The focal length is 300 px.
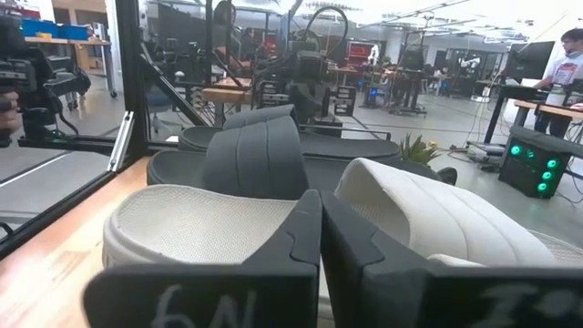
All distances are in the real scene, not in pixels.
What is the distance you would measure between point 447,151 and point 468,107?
150.0 centimetres

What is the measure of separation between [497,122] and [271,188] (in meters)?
4.58

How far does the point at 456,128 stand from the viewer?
4266 mm

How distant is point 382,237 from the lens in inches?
2.90

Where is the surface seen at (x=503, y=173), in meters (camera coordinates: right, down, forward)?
(2.380, 0.132, 3.274)

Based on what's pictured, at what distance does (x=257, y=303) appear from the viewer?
35mm

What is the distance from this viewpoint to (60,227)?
42.9cm

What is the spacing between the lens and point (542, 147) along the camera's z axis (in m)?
2.87

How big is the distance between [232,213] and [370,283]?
0.15 meters

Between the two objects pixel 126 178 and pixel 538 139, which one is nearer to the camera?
pixel 126 178

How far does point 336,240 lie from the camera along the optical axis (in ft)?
0.26

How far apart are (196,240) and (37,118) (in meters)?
0.74

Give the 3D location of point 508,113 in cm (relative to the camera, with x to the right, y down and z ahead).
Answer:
(281.1, -62.2, 376.6)

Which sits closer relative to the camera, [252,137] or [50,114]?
[252,137]

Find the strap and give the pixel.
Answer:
[437,214]

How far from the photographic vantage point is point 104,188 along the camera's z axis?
556 millimetres

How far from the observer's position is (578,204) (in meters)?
2.71

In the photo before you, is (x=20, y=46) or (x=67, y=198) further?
(x=20, y=46)
